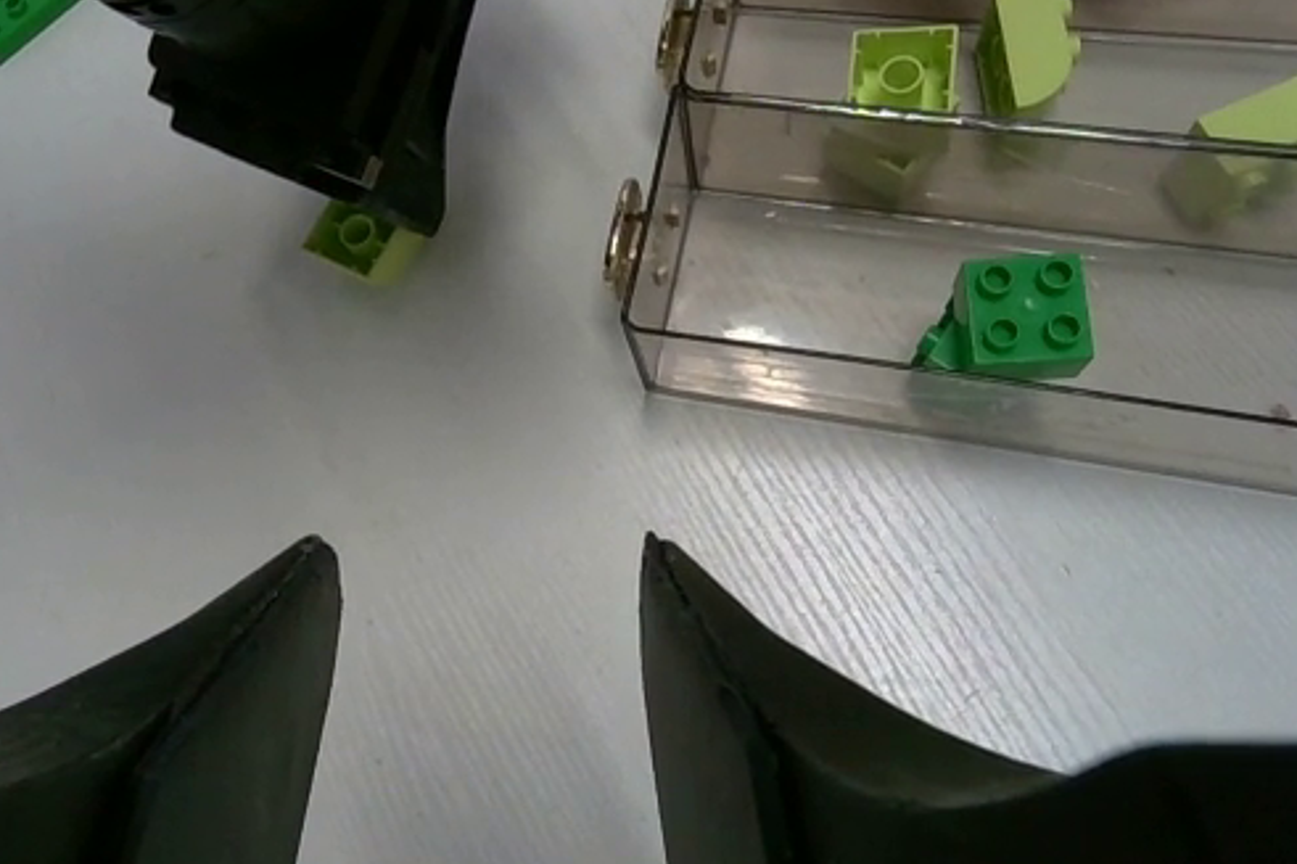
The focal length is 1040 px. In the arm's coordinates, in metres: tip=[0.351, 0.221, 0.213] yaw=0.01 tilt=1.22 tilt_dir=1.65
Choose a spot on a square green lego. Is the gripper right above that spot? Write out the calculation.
Square green lego: pixel (1020, 307)
Spot straight below the gripper: (621, 696)
Error right in the image ~ 0.121 m
Error up in the image ~ 0.099 m
Image right, in the arm's axes = (cos(yaw), sin(yaw)) = (cos(0.01), sin(0.01)) = (1.000, 0.010)
Image up, in the arm's axes = (-sin(yaw), cos(yaw)) = (-0.010, 1.000)
Move = error right * image right + error up * image up = 0.121 * (1.000, 0.010) + 0.099 * (-0.010, 1.000) = (0.120, 0.100) m
Target = tip + move = (0.351, 0.221) + (0.120, 0.100) = (0.471, 0.321) m
Distance to move = sqrt(0.120**2 + 0.100**2) = 0.156 m
Lined up (within 0.02 m)? 0.156 >= 0.02, so no
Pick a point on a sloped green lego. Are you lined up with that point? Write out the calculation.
Sloped green lego: pixel (1026, 43)
Spot straight below the gripper: (621, 696)
Error right in the image ~ 0.140 m
Error up in the image ~ 0.198 m
Image right, in the arm's axes = (cos(yaw), sin(yaw)) = (cos(0.01), sin(0.01)) = (1.000, 0.010)
Image up, in the arm's axes = (-sin(yaw), cos(yaw)) = (-0.010, 1.000)
Move = error right * image right + error up * image up = 0.140 * (1.000, 0.010) + 0.198 * (-0.010, 1.000) = (0.138, 0.199) m
Target = tip + move = (0.351, 0.221) + (0.138, 0.199) = (0.489, 0.420) m
Distance to move = sqrt(0.138**2 + 0.199**2) = 0.242 m
Lined up (within 0.02 m)? 0.242 >= 0.02, so no
